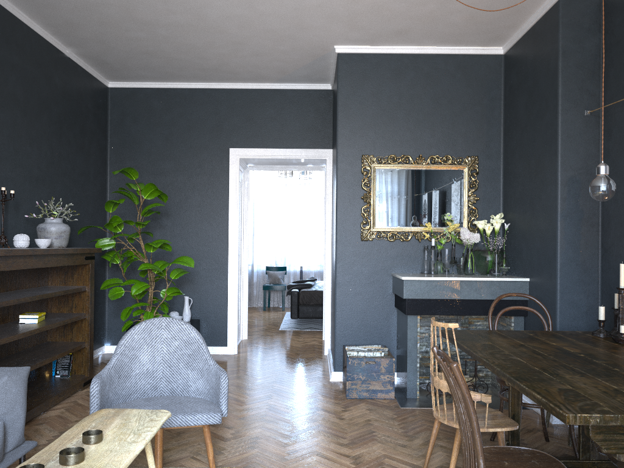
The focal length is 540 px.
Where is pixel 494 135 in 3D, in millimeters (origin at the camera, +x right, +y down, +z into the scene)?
(1641, -963, 4860)

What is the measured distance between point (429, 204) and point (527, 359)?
2.63m

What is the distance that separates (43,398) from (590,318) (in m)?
3.91

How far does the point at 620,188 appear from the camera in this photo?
3526 mm

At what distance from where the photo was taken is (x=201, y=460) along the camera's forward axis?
3.02 metres

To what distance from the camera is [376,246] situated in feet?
15.9

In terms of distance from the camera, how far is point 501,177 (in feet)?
15.9

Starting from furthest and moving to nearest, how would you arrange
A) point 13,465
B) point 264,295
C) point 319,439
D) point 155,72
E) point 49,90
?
1. point 264,295
2. point 155,72
3. point 49,90
4. point 319,439
5. point 13,465

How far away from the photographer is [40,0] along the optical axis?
400cm

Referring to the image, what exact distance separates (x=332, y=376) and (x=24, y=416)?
2.75 metres

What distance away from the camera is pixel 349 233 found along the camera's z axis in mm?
4859

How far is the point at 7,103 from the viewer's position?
404 centimetres

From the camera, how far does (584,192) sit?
3.76 meters

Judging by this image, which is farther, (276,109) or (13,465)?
(276,109)

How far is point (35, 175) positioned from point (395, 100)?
3148 millimetres

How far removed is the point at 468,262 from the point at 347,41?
2.19m

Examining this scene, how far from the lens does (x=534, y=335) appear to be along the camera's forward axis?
118 inches

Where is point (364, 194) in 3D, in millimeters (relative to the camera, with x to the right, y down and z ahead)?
(469, -432, 4810)

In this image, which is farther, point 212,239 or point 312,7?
point 212,239

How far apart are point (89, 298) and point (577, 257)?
382 centimetres

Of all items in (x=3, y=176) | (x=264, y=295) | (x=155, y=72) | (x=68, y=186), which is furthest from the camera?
(x=264, y=295)

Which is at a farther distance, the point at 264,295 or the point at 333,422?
the point at 264,295

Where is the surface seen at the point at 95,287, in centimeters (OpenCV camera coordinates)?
(-229, 48, 573)
